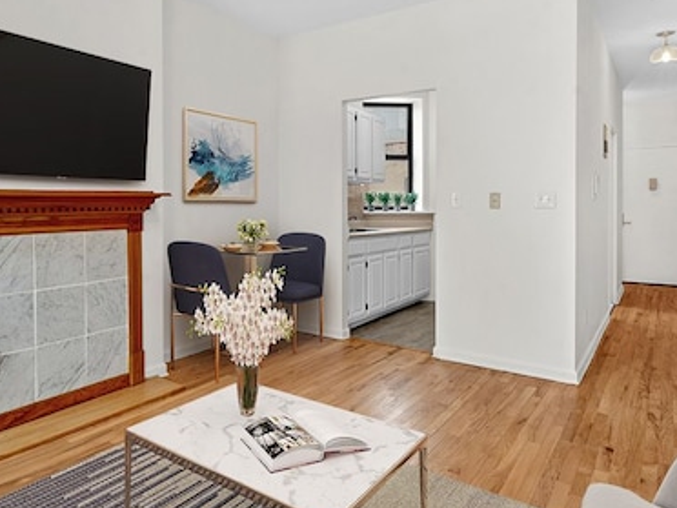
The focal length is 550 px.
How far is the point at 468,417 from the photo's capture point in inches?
125

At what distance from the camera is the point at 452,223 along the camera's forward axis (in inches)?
165

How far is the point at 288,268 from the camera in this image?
4.67 m

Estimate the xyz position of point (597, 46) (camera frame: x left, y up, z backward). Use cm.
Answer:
(-205, 169, -468)

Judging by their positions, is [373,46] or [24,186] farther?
[373,46]

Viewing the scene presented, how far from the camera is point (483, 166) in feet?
13.2

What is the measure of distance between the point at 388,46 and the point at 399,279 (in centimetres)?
242

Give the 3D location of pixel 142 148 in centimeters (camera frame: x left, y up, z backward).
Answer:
(123, 66, -325)

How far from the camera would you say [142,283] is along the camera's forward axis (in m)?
3.33

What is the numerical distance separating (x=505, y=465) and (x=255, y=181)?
9.45 feet

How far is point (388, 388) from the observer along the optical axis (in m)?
3.56

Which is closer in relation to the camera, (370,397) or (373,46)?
(370,397)

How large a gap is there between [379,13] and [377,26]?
10 cm

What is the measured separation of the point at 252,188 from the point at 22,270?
223cm

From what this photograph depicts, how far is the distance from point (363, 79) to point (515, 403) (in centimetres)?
261

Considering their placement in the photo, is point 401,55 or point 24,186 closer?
point 24,186

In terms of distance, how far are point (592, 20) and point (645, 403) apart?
2715 millimetres

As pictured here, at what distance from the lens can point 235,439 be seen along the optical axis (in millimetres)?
1754

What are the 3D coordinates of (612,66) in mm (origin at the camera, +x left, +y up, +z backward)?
(-2835, 2002, -6163)

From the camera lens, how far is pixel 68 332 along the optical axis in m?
2.87

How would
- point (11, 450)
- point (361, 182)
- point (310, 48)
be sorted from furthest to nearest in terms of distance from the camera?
point (361, 182), point (310, 48), point (11, 450)

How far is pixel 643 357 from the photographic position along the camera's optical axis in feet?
15.0

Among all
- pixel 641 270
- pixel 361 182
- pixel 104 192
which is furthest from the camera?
pixel 641 270
